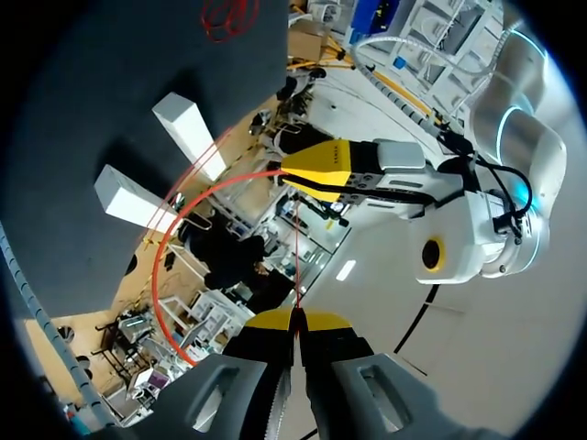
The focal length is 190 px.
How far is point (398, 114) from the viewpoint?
1.92m

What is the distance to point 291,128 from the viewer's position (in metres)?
1.78

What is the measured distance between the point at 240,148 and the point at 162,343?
4024 millimetres

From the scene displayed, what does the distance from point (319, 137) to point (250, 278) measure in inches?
58.42

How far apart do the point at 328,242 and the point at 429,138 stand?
4.78 metres

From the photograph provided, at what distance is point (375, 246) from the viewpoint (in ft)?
13.68

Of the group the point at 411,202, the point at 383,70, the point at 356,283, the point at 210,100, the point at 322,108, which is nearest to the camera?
the point at 411,202

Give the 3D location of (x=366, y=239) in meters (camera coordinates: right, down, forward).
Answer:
(1.872, 0.430, 5.099)

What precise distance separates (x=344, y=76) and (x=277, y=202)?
1840 mm

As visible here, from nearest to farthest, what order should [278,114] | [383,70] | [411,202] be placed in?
[411,202] → [383,70] → [278,114]

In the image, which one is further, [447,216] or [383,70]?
[383,70]

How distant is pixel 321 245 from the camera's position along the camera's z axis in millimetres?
6276

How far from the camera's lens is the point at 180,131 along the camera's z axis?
11.91 inches

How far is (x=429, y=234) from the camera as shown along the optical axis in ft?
0.43

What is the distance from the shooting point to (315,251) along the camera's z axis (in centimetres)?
634.5

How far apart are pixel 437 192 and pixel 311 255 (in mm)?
6301

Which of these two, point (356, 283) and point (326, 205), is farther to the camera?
point (356, 283)

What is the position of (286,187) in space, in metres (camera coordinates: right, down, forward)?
(-0.127, -0.393, 2.052)

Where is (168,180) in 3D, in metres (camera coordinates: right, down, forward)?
(-0.397, -0.134, 0.483)

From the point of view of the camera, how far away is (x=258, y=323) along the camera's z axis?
8.0 centimetres

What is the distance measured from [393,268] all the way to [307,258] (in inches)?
147.75

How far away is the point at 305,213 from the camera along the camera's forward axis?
632.0 cm

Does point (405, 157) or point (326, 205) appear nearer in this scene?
point (405, 157)
